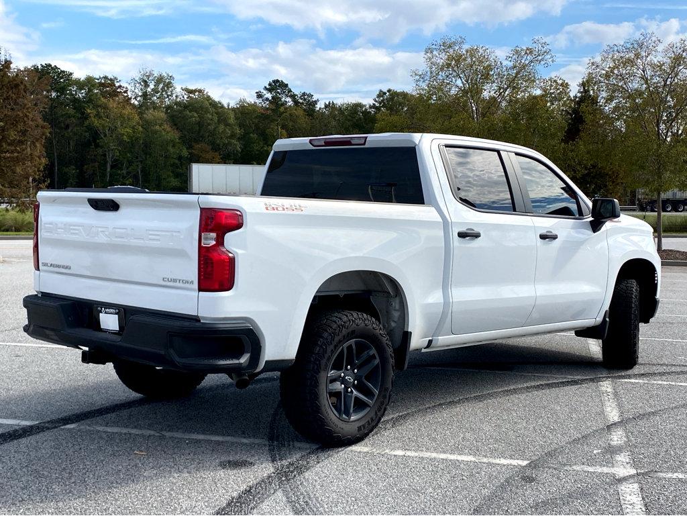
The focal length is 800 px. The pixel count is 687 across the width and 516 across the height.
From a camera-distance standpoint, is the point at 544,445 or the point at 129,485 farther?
the point at 544,445

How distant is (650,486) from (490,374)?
2.92 m

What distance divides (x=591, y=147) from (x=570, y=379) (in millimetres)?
18475

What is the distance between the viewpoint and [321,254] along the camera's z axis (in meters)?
4.66

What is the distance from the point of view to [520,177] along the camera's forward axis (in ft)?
20.9

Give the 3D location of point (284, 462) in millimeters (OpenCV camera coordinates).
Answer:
(-334, 1165, 4559)

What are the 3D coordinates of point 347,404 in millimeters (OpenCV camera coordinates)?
(27, 899, 4926)

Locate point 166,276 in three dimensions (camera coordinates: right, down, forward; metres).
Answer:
(-0.97, 0.10, 4.41)

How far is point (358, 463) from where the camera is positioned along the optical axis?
4555 mm

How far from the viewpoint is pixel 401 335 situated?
5.38m

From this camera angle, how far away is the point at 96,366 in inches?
283

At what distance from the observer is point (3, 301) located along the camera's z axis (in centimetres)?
1141

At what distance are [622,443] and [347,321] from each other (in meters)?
1.87

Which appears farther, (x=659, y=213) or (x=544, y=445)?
(x=659, y=213)

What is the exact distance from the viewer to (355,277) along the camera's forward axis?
528 cm

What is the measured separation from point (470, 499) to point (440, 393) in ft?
7.77

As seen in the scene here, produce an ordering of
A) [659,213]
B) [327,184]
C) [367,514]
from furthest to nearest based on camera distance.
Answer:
1. [659,213]
2. [327,184]
3. [367,514]

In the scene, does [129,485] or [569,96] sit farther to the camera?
[569,96]

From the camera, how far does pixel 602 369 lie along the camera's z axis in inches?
291

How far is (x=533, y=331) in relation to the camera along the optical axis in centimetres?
635

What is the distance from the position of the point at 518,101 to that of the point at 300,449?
26910 millimetres

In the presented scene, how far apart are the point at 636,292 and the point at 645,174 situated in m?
16.8

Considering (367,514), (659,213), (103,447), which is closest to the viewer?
(367,514)
